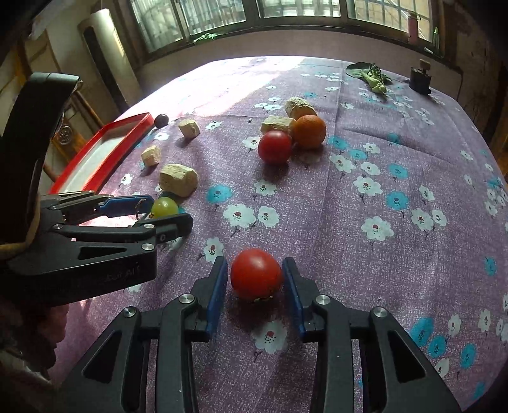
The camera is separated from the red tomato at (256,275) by 10.1 centimetres.
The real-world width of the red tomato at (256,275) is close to 2.9 centimetres.
